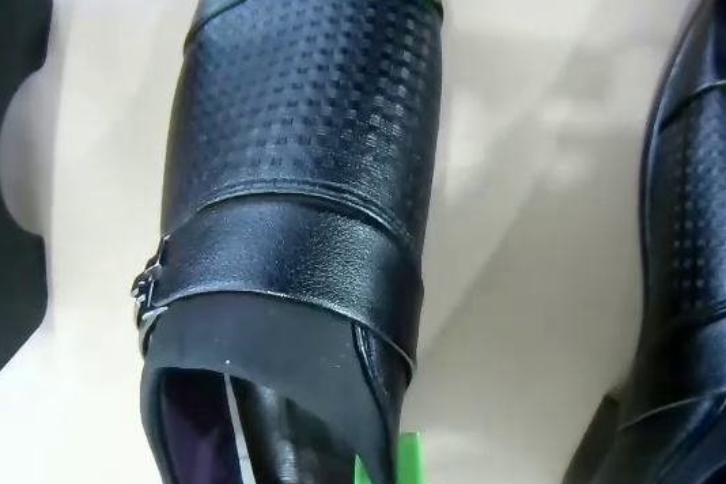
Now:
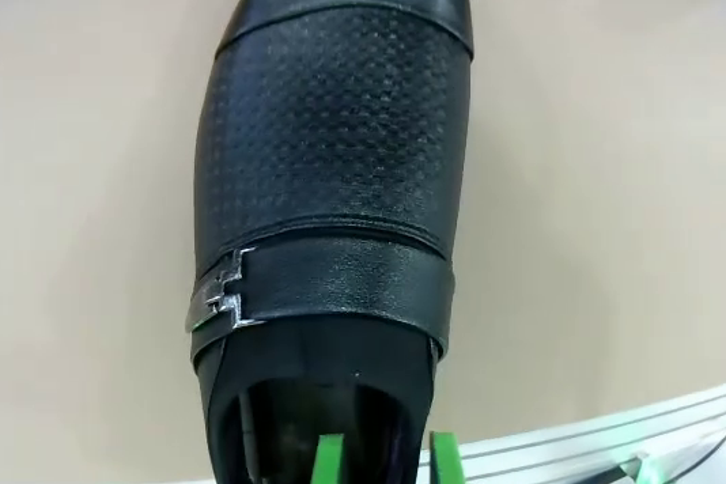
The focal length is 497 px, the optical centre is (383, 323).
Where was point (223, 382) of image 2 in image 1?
moved
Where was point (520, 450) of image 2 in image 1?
out of view
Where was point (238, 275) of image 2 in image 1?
moved
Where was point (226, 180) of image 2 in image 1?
moved
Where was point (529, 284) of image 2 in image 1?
out of view
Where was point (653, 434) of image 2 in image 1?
out of view
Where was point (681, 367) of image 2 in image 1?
out of view
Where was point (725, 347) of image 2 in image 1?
out of view
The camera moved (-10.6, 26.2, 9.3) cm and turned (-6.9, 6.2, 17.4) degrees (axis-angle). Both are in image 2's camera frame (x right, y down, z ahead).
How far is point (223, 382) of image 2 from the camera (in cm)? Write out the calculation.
Match in image 1: it moved, so can't triangulate
Depth: about 12.2 cm
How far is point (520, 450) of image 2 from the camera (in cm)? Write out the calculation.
Match in image 1: out of view, so can't triangulate
Depth: about 46.7 cm
